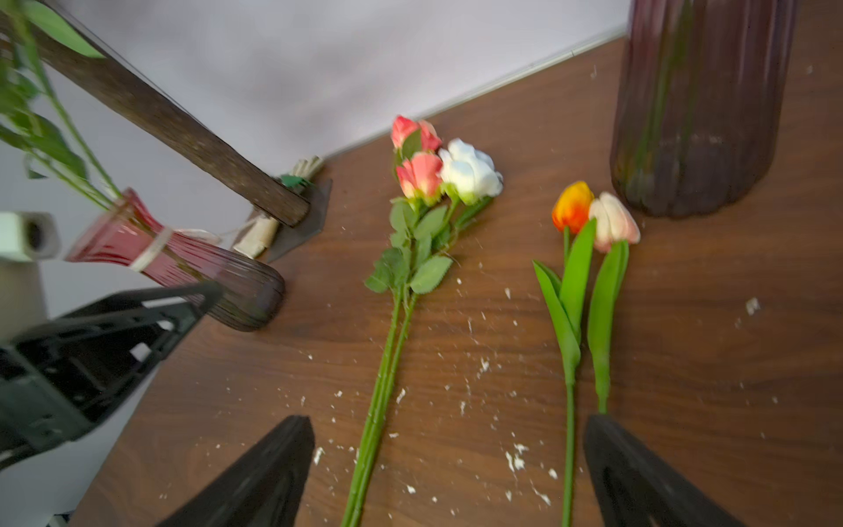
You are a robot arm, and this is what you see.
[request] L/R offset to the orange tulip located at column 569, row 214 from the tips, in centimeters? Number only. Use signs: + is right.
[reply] 11.5
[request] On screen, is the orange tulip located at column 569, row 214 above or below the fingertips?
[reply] above
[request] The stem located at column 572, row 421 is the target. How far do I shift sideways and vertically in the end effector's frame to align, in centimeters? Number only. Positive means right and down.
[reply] (9.2, 9.8)
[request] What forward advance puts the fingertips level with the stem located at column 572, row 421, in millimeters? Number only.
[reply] 80
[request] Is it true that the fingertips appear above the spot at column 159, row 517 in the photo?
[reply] yes
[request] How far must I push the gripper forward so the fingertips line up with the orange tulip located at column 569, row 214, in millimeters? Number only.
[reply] 197
